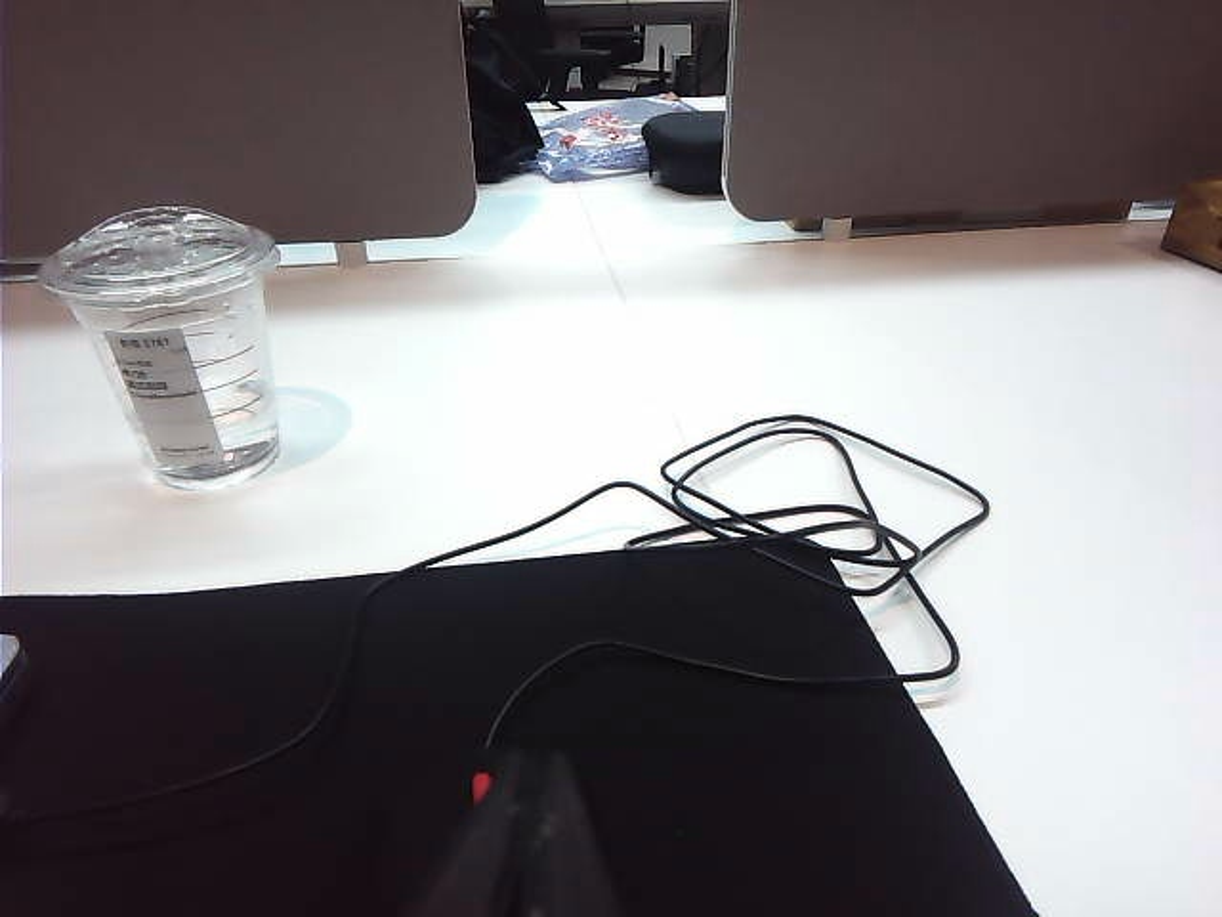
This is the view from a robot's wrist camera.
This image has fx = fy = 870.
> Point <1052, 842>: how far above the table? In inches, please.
Approximately 0.0 inches.
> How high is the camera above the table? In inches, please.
Approximately 8.9 inches.
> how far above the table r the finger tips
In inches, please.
Approximately 5.8 inches.
